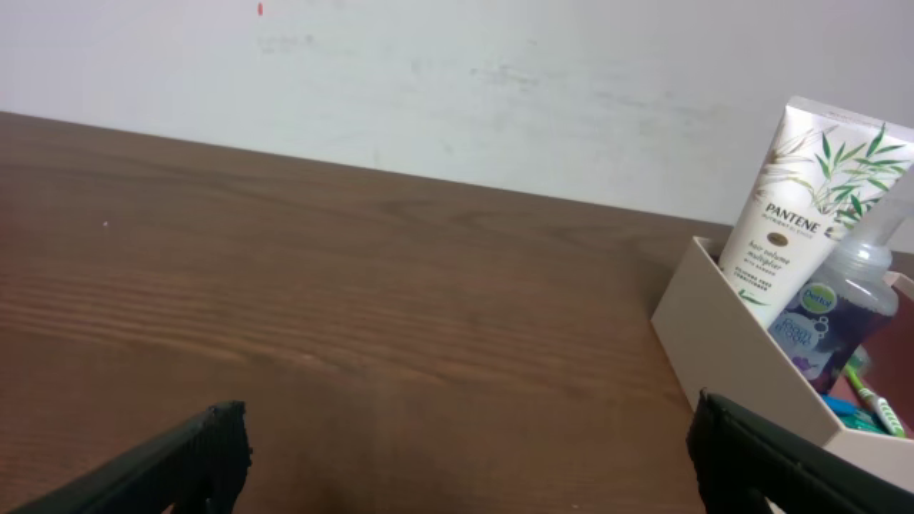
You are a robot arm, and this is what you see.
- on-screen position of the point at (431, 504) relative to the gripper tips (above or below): below
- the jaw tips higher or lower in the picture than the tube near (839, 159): lower
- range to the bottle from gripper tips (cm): 37
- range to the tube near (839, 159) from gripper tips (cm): 31
